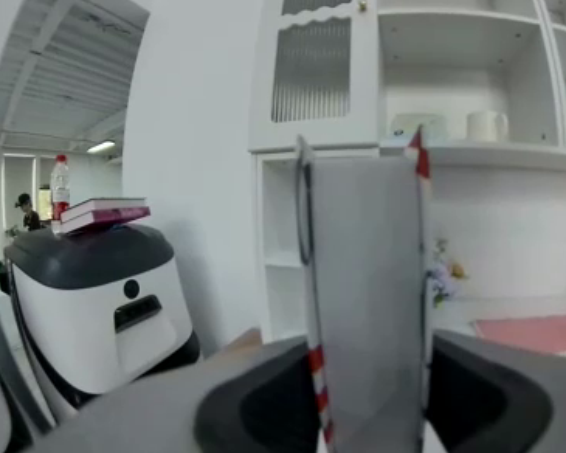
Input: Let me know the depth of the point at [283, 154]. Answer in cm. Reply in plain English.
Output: The point at [283, 154] has a depth from the camera of 53.9 centimeters.
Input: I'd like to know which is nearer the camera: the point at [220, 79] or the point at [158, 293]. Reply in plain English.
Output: Measured from the camera, the closer of the point at [220, 79] and the point at [158, 293] is the point at [158, 293].
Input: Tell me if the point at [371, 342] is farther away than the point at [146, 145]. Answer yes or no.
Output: No
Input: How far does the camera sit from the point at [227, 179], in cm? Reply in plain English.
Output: The camera is separated from the point at [227, 179] by 92.3 centimeters.
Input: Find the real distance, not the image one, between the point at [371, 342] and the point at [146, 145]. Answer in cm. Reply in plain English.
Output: The distance of the point at [371, 342] from the point at [146, 145] is about 137.9 centimeters.
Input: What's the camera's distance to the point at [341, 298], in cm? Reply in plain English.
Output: The distance from the camera to the point at [341, 298] is 8.6 centimeters.
